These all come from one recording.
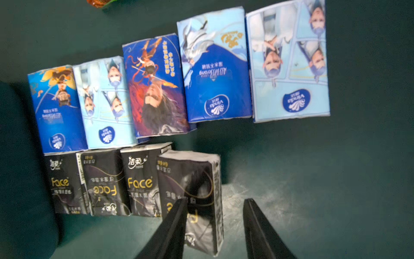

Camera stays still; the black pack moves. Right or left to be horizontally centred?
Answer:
right
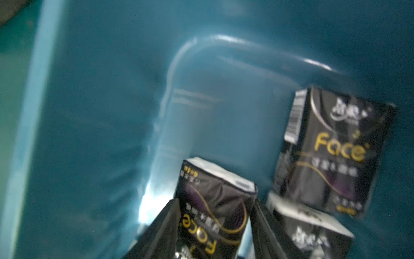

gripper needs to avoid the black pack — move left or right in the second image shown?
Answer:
left
